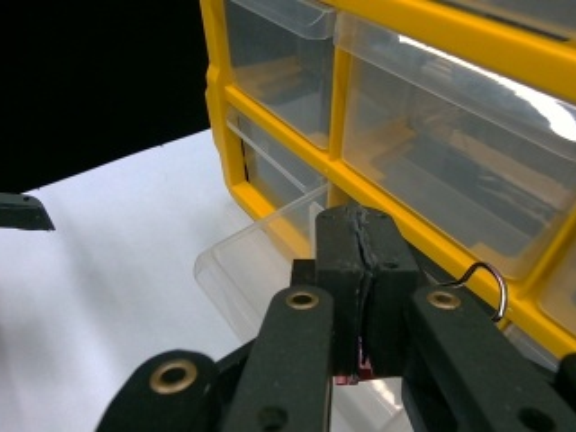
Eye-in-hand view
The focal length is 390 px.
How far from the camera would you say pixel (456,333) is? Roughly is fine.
around 6 cm
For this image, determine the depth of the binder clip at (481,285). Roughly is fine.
around 17 cm
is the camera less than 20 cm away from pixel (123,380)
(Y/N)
N
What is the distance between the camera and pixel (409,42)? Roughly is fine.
around 15 cm
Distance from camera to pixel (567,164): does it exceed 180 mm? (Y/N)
N
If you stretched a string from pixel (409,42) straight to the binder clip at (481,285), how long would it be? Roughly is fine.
around 11 cm
